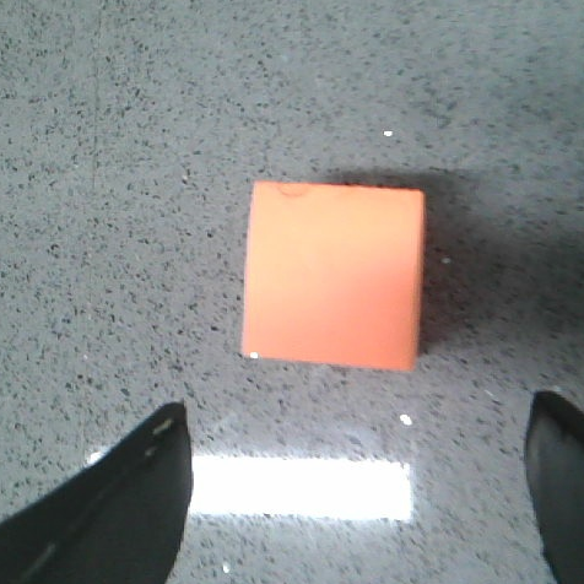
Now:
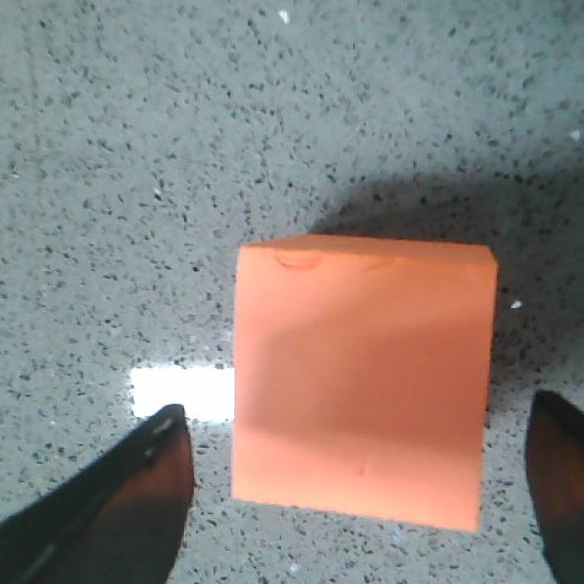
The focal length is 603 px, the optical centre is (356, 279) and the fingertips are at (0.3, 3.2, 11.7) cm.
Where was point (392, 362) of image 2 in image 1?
[354, 257]
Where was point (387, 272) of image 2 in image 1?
[351, 198]
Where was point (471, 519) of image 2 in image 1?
[407, 363]
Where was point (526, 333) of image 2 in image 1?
[454, 281]
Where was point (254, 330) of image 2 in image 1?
[262, 238]
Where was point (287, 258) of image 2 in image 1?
[286, 189]
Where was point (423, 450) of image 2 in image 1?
[376, 316]
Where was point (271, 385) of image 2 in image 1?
[272, 274]
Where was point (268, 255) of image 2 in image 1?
[273, 187]
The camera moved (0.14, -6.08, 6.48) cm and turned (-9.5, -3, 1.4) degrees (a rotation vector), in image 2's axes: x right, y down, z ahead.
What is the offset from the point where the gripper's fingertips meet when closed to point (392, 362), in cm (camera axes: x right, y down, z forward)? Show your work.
Match in image 1: (354, 257)
Lens distortion: small
Without the rotation = (354, 257) rotated by (9.5, 3, -1.4) degrees = (384, 155)
Shift in y = 155 - 362 = -207 px
Pixels from centre = 155 - 279 = -124 px
Depth = (focal length * move down - pixels from centre * move ahead) / shift = (603 * (-6.08) - (-124) * 6.48) / (-207) = (-3666.24 - (-803.52)) / (-207) = -2862.72 / (-207) = 13.8 cm
Right of the camera = (x - centre x) * depth / focal length = (392 - 356) * 13.8 / 603 = 0.8 cm
Down from the camera = (y - centre y) * depth / focal length = (362 - 279) * 13.8 / 603 = 1.9 cm
Offset = (right, down, depth) - fingertips = (0.8, 1.9, 13.8) - (0.3, 3.2, 11.7) = (0.5, -1.3, 2.1) cm
If I closed now, would that point be between the fingertips? no
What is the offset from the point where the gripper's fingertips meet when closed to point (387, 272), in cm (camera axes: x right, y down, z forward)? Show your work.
Match in image 1: (351, 198)
Lens distortion: small
Without the rotation = (351, 198) rotated by (9.5, 3, -1.4) degrees = (380, 93)
Shift in y = 93 - 272 = -179 px
Pixels from centre = 93 - 279 = -186 px
Depth = (focal length * move down - pixels from centre * move ahead) / shift = (603 * (-6.08) - (-186) * 6.48) / (-179) = (-3666.24 - (-1205.28)) / (-179) = -2460.96 / (-179) = 13.7 cm
Right of the camera = (x - centre x) * depth / focal length = (387 - 356) * 13.7 / 603 = 0.7 cm
Down from the camera = (y - centre y) * depth / focal length = (272 - 279) * 13.7 / 603 = -0.2 cm
Offset = (right, down, depth) - fingertips = (0.7, -0.2, 13.7) - (0.3, 3.2, 11.7) = (0.4, -3.4, 2.0) cm
If I closed now, would that point be between the fingertips? no
